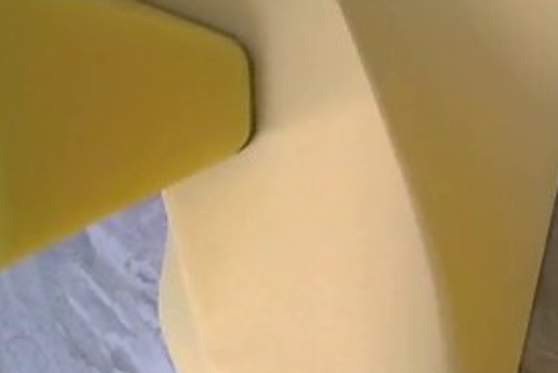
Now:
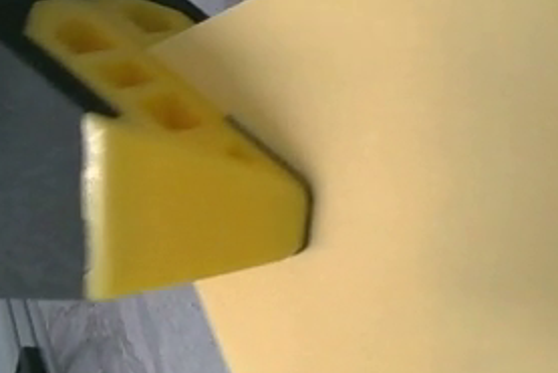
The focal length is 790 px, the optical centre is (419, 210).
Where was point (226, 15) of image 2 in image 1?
moved
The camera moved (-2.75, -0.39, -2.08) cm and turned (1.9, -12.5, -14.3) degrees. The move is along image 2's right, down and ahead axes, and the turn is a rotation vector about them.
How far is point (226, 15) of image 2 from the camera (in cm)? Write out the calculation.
Match in image 1: it moved, so can't triangulate
Estimated depth ≈ 14.0 cm
